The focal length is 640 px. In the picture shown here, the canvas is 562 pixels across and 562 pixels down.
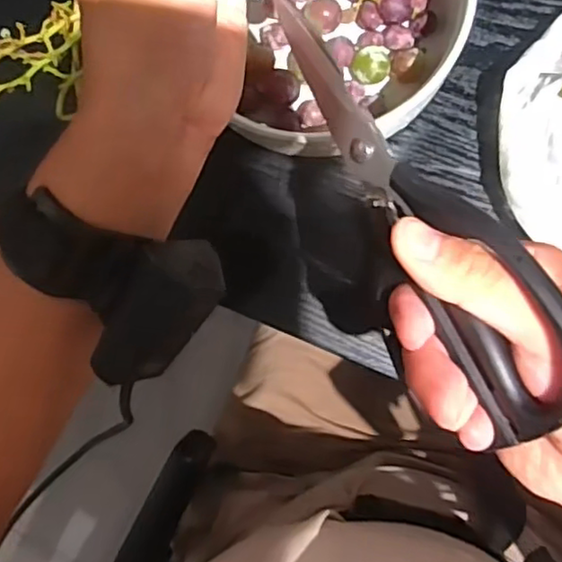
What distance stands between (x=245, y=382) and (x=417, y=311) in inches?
14.62

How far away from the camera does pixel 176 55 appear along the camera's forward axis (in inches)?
9.15

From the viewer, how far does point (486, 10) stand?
0.392 m

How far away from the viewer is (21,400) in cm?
29.1

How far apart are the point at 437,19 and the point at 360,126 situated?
166mm

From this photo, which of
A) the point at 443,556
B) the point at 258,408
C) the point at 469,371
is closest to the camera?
the point at 469,371

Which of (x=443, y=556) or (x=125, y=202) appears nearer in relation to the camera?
(x=125, y=202)

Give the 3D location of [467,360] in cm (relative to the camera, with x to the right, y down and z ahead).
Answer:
(6.9, 2.7, 24.1)

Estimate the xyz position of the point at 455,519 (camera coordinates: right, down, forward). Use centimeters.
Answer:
(11.8, 15.6, 45.8)

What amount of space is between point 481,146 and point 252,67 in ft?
0.496

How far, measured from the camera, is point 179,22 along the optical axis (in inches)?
8.96

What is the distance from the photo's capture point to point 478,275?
220 millimetres

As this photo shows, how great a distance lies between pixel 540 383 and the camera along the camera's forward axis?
8.81 inches

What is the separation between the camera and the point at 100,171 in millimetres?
249

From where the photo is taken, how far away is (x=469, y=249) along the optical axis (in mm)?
224

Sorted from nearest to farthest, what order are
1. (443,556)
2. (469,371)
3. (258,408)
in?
(469,371) < (443,556) < (258,408)

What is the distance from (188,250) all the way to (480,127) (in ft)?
0.723

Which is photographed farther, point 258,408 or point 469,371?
point 258,408

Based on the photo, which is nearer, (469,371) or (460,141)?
(469,371)

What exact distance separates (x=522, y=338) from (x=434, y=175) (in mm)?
199

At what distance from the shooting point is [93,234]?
262mm

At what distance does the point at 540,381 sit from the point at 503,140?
0.182 metres

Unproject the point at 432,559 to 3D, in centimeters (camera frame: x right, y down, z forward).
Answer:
(8.4, 15.0, 38.0)
